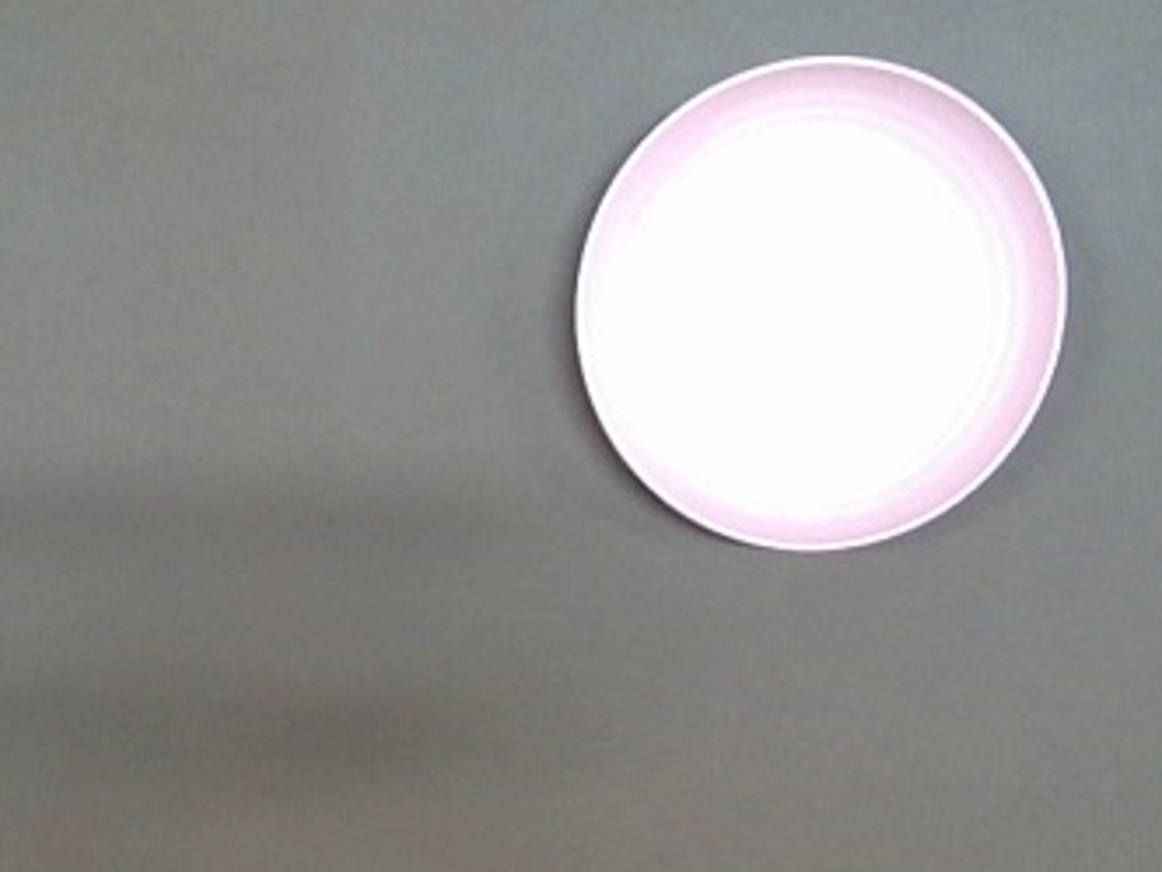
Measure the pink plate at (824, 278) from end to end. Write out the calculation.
True span ≈ 19.7 cm
Edges: (822, 57), (822, 548)
Span in the image = 548 − 57 = 491 px
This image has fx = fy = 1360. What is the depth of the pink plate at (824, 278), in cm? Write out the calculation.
Distance from the camera = focal length × true span ÷ span in the image = 1360 × 19.7 ÷ 491 = 54.6 cm
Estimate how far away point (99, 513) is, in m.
0.61
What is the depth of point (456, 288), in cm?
57.8
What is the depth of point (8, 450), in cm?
60.7
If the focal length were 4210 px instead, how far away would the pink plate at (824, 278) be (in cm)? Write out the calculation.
Distance from the camera = focal length × true span ÷ span in the image = 4210 × 19.7 ÷ 491 = 168.9 cm
